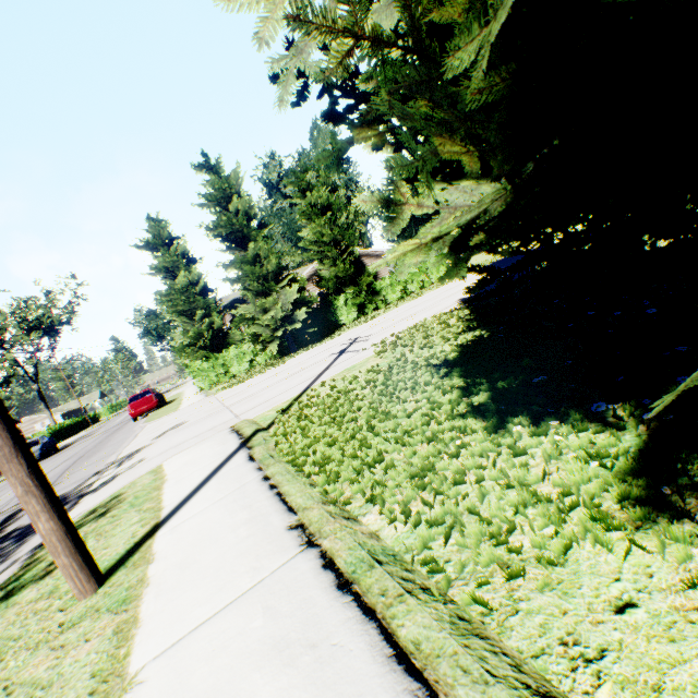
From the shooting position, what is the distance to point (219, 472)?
4609 millimetres

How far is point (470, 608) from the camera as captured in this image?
1.56m

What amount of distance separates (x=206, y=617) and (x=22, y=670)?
146cm

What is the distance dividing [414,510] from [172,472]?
471 centimetres

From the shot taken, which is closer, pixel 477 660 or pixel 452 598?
pixel 477 660

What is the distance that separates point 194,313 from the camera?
24281 mm

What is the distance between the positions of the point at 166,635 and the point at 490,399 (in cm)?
313

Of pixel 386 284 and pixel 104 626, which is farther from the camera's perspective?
pixel 386 284

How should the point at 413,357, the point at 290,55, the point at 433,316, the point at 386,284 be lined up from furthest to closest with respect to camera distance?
1. the point at 386,284
2. the point at 433,316
3. the point at 413,357
4. the point at 290,55

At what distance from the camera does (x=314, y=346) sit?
1955 cm

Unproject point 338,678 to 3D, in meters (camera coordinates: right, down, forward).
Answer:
(-0.04, 1.33, 1.41)

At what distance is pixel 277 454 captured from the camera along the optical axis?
4461mm

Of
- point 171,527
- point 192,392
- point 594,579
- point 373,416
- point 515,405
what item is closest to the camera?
point 594,579

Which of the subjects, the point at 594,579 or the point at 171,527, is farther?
the point at 171,527

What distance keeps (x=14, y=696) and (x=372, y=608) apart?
2339 mm

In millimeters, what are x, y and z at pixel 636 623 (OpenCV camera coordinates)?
(1031, 984, 1252)

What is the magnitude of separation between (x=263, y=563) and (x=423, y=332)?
23.2 ft

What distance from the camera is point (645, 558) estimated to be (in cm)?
145

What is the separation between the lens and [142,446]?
10102 millimetres

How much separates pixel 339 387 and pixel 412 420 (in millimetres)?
3215

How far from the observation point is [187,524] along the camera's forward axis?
3.48 metres

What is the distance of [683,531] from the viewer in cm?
143

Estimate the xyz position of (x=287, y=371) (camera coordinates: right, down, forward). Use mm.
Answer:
(-2389, 867, 13531)
